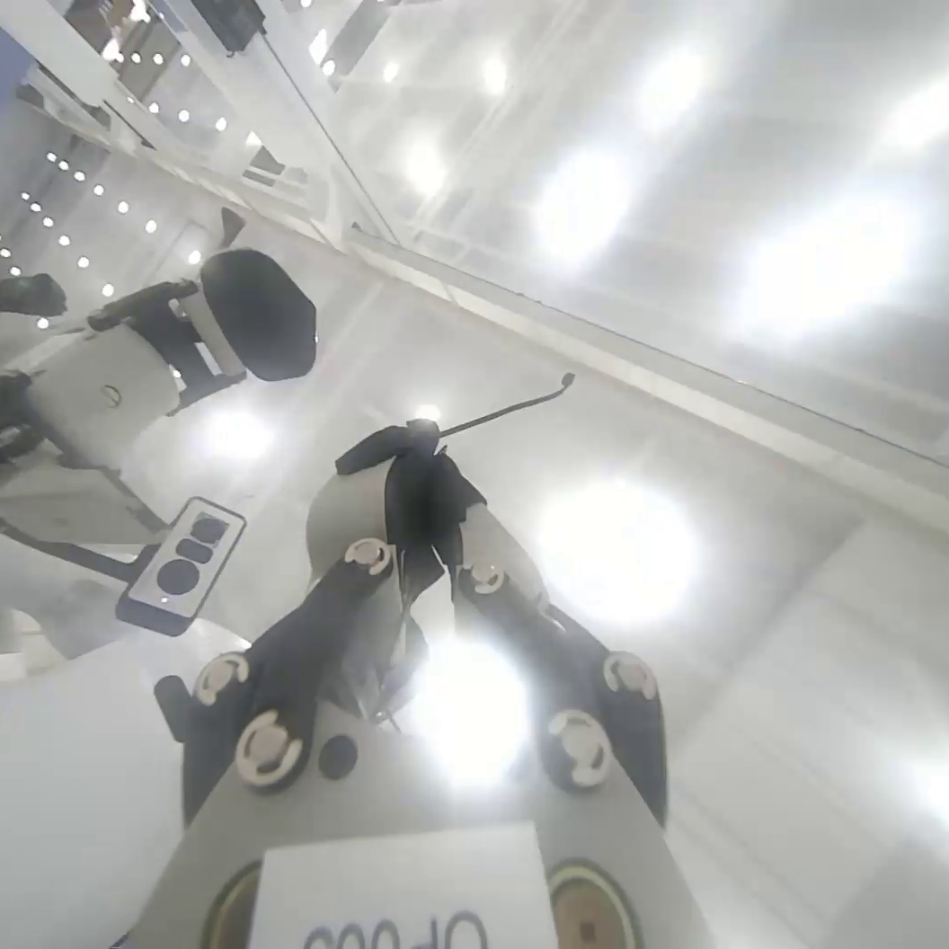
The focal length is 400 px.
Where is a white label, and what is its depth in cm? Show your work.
Pixel: (450, 888)
Edge pixels: (260, 886), (546, 886)
Span in pixels = 546 - 260 = 286 px
Physical span ≈ 3.5 cm
Depth = focal length × physical span / span in pixels = 400 × 3.5 / 286 = 4.9 cm
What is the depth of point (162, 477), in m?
4.614
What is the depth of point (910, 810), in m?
1.473
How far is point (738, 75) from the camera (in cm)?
249.5
